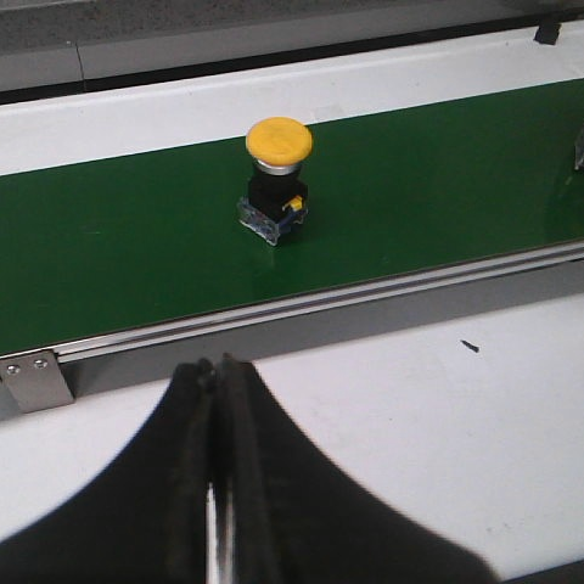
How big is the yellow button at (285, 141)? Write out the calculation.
Actual size ~ 3.7 cm
Opposite edges: (246, 141), (312, 141)
Apparent size = 312 - 246 = 66 px
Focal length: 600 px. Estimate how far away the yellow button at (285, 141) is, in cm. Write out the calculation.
Distance from the camera = focal length * actual size / apparent size = 600 * 3.7 / 66 = 33.6 cm
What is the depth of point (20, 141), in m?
0.557
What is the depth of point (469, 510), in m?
0.359
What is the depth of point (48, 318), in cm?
35.8
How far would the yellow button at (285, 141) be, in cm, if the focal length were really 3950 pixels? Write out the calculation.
Distance from the camera = focal length * actual size / apparent size = 3950 * 3.7 / 66 = 221.4 cm
